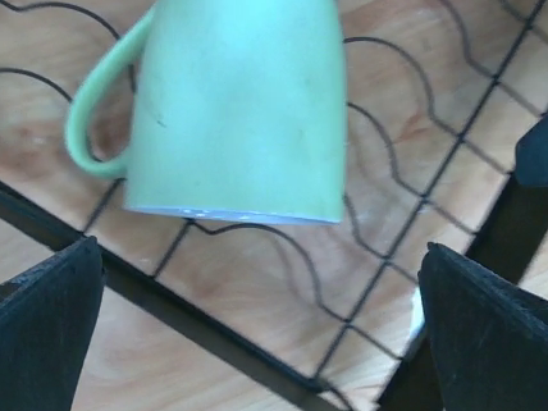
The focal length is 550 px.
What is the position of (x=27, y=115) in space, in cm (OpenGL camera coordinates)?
(-11.9, 4.3, -26.4)

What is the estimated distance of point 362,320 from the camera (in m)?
0.291

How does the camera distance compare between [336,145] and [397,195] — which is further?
[397,195]

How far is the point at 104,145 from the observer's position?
27.0cm

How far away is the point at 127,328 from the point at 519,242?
0.188 m

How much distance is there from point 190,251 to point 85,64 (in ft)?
0.346

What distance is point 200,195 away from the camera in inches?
7.47

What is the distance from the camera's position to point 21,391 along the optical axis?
0.322 ft

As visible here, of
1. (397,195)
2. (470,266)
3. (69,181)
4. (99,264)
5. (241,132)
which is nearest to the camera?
(470,266)

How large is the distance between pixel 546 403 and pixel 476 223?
0.224 metres

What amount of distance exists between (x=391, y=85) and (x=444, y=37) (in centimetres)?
4.1

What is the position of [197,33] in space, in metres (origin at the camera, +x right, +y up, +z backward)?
(-0.027, 0.060, -0.193)

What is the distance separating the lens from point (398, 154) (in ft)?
0.962

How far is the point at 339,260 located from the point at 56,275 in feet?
0.630

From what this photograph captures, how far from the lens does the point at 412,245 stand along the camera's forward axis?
295mm

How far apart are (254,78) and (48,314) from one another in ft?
0.364

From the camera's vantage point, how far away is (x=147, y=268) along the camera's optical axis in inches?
10.75

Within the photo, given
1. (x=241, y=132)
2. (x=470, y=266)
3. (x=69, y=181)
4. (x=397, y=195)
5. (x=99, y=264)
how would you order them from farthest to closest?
(x=397, y=195) > (x=69, y=181) > (x=241, y=132) > (x=99, y=264) > (x=470, y=266)

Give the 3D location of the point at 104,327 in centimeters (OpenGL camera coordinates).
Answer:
(-8.3, -5.9, -27.0)

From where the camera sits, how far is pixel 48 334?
110mm

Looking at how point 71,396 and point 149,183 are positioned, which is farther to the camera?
point 149,183

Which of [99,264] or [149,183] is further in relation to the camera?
[149,183]

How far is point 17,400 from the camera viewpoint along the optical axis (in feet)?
0.317
